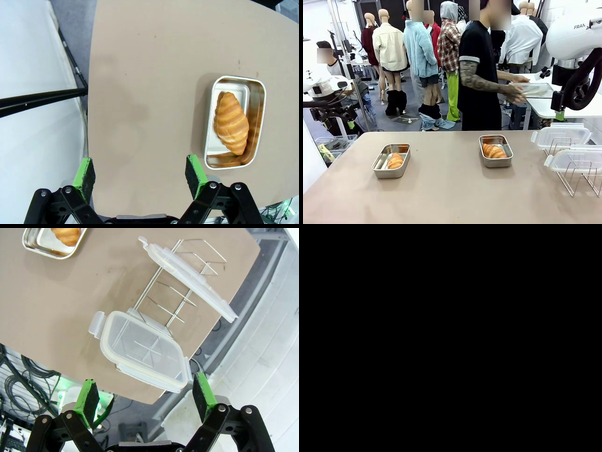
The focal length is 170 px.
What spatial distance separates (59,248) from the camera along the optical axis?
0.290 m

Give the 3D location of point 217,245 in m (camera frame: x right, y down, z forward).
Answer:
(0.164, -0.239, 0.350)

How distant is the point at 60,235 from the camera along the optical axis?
0.240 meters

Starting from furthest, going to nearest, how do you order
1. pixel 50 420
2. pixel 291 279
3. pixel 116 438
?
1. pixel 116 438
2. pixel 291 279
3. pixel 50 420

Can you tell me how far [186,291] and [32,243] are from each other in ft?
1.271

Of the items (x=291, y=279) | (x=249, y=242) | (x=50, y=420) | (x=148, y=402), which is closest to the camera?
(x=50, y=420)

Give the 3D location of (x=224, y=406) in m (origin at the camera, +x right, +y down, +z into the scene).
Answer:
(0.045, 0.040, 0.093)

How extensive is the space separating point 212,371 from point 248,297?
0.870 metres

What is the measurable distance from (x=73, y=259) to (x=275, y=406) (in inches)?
58.63

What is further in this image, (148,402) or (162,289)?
(148,402)

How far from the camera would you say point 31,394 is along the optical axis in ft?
1.793

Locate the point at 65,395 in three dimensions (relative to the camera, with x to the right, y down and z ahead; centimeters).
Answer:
(-32.6, 20.1, 56.8)

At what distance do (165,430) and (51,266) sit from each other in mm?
1927

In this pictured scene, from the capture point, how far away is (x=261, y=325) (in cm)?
136.4

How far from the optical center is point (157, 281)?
36.5 cm

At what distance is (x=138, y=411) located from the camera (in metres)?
1.707

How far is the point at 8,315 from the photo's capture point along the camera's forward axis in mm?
322

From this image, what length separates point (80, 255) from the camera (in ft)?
1.012

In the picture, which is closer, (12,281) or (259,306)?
(12,281)

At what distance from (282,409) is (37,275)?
155.2cm

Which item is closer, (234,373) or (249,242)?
(249,242)

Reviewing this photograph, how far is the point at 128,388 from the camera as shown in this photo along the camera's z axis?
18.45 inches

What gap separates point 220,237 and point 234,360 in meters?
1.420
